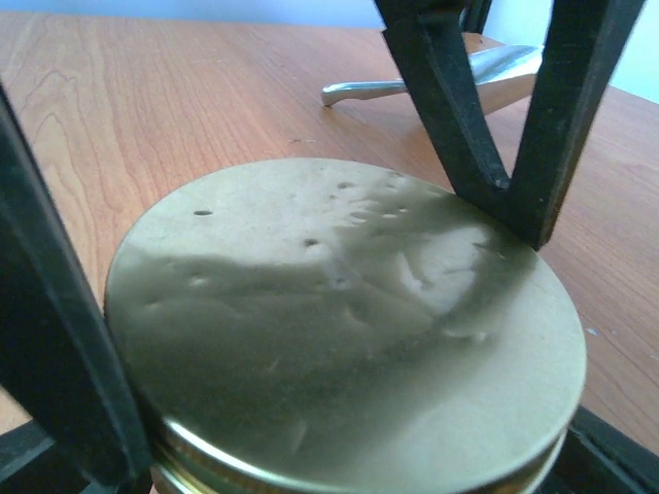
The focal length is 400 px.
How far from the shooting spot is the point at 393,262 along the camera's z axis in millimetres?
75

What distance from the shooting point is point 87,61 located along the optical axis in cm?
33.6

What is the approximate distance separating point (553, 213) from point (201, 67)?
13.92 inches

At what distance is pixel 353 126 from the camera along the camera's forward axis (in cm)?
29.6

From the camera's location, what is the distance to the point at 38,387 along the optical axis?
0.035 m

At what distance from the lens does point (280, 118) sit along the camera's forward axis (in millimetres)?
290

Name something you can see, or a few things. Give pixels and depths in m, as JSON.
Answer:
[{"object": "lid", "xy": [340, 340], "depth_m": 0.059}]

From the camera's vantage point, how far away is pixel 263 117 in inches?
11.34

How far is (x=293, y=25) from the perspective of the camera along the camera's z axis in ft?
1.794

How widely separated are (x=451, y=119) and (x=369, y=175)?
24 millimetres

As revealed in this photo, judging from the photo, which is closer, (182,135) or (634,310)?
(634,310)

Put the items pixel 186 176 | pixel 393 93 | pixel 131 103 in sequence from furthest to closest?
pixel 393 93 → pixel 131 103 → pixel 186 176

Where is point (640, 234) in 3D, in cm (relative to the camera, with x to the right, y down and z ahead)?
(17.5, -0.7, 22.5)

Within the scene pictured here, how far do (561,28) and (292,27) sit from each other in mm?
534

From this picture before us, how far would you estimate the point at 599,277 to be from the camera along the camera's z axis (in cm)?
19.0

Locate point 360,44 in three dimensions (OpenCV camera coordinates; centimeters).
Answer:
(3.8, -25.2, 50.0)

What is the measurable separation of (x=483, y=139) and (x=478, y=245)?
0.030 metres

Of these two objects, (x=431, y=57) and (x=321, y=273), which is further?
(x=431, y=57)
